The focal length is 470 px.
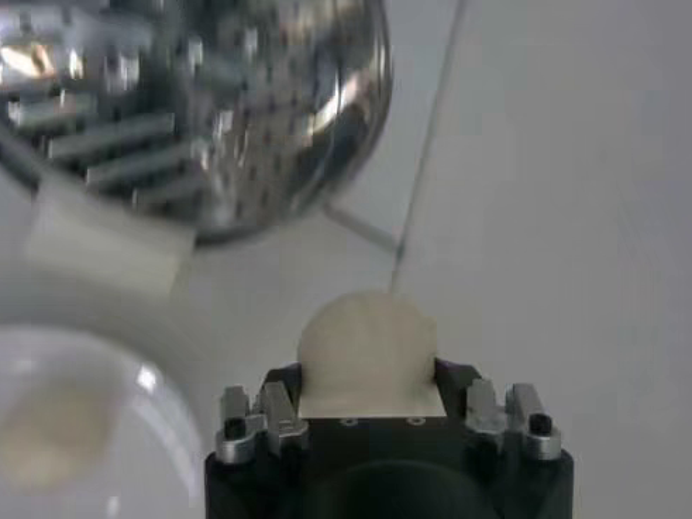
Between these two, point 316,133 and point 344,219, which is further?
point 344,219

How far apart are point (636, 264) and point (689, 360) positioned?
217mm

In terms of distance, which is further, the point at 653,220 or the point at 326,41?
the point at 653,220

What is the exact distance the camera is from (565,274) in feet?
2.679

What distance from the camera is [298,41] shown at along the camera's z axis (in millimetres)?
389

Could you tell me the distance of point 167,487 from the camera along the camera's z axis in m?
0.433

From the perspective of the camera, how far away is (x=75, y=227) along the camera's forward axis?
0.836ft

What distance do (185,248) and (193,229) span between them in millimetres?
16

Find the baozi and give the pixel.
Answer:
[365,353]

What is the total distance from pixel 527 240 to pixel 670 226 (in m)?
0.360

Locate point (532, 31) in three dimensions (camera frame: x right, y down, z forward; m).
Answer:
(0.299, -0.365, 0.743)

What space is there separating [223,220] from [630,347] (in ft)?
2.711

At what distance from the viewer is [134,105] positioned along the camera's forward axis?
1.078ft

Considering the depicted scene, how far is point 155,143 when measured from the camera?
334 millimetres

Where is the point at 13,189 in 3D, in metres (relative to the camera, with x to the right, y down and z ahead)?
(-0.292, -0.061, 0.407)

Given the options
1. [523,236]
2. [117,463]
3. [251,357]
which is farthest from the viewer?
[523,236]

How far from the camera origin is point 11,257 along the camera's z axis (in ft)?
1.317

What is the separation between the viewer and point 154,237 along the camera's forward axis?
0.279 m
